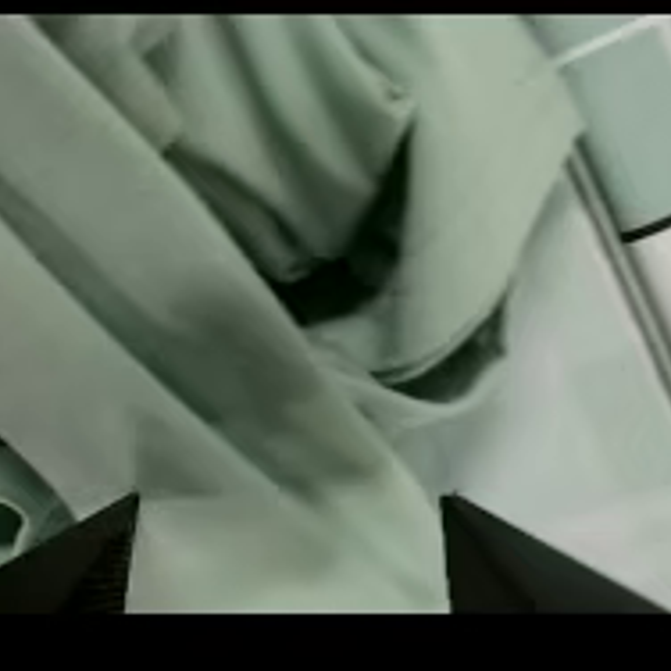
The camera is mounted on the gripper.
Operator: Is the spot at <126, 497> located more distant from the camera compared to the spot at <533, 569>? True or false?
Robot: true
Operator: Is the spot at <465, 547> located more distant from the camera compared to the spot at <572, 565>? True or false?
Robot: true
Operator: Is the spot at <112, 572> located more distant from the camera compared to the spot at <19, 572>? True or false?
Robot: true
Operator: Find the distance between the spot at <62, 544> and the camera. Measure in millimeters. Leave out the unit.
Robot: 156
Operator: How far are the spot at <19, 572> and the spot at <465, 547> from each other (millimeters)? Leave out the unit.
Robot: 92
